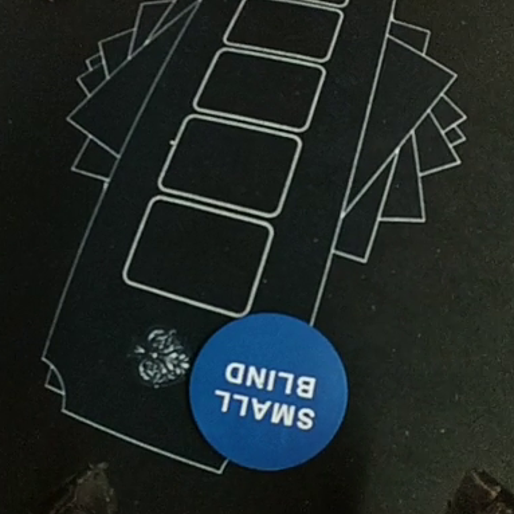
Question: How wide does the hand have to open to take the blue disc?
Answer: Somewhere near 0.049 m.

